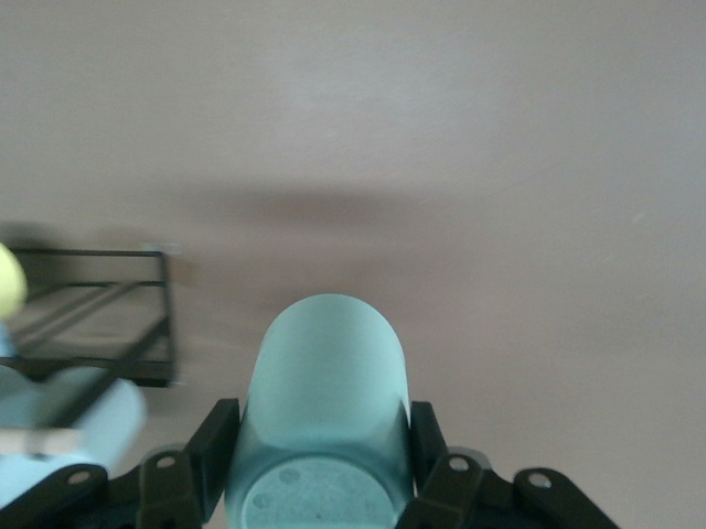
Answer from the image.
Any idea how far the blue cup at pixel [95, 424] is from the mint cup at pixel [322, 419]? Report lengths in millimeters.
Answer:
roughly 238 millimeters
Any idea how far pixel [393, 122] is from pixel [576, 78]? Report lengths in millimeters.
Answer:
roughly 156 millimeters
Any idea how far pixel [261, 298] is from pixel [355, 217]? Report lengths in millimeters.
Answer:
roughly 115 millimeters
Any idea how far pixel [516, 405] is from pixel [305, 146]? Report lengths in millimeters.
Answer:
roughly 331 millimeters
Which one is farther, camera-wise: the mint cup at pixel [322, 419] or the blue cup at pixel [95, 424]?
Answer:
the blue cup
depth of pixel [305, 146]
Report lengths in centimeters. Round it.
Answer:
roughly 36 centimeters
